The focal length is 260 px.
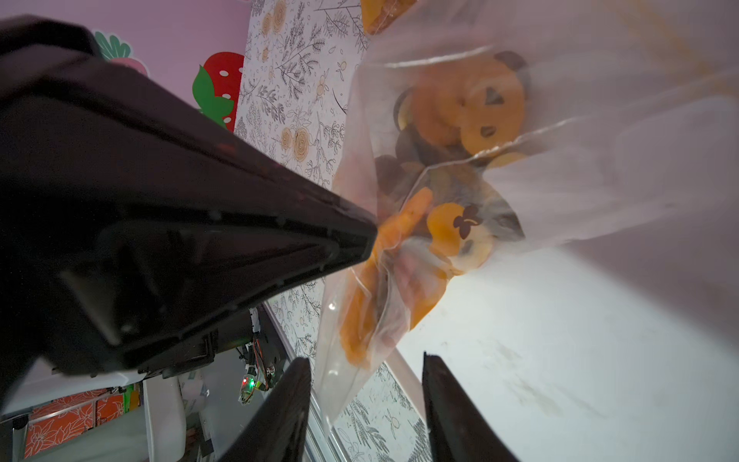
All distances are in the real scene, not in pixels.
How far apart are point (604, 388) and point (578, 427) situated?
25mm

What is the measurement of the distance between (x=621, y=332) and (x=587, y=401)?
38mm

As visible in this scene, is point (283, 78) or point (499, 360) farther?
point (283, 78)

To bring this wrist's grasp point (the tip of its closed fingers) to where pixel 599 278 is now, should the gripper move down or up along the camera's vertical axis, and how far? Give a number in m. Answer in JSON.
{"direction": "up", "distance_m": 0.027}

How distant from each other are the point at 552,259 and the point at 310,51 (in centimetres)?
31.4

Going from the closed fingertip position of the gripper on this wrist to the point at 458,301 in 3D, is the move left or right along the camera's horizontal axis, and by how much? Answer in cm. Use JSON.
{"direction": "right", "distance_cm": 6.4}

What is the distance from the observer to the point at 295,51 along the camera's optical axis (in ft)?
1.081

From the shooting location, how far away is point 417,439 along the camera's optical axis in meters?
0.209

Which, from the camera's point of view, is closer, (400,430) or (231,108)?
(400,430)

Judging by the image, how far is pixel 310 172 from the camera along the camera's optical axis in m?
0.310

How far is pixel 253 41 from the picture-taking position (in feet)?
1.382

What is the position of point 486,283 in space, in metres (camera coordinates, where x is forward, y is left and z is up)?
(0.164, -0.077, -0.034)

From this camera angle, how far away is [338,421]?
0.933 feet

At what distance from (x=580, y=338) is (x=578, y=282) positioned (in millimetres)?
27

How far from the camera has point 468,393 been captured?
175 mm

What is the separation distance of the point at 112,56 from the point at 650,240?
0.644 m

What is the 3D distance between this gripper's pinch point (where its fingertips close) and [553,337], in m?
0.111

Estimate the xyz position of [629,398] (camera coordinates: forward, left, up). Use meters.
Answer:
(0.120, -0.123, -0.074)

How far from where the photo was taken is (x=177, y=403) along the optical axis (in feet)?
2.047

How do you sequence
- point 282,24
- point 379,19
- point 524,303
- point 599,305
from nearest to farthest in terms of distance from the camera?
point 599,305 → point 524,303 → point 379,19 → point 282,24

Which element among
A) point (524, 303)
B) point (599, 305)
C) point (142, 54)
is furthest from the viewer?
point (142, 54)

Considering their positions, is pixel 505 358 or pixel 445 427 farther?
pixel 505 358

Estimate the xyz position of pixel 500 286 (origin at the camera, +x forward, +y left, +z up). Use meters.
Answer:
(0.158, -0.083, -0.034)

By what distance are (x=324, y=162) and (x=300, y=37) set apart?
157mm

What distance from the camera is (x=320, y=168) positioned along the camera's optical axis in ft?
0.974

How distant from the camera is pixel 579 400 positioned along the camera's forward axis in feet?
0.436

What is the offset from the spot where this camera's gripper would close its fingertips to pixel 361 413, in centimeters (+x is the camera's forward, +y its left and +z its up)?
(16.1, 0.4, -12.2)
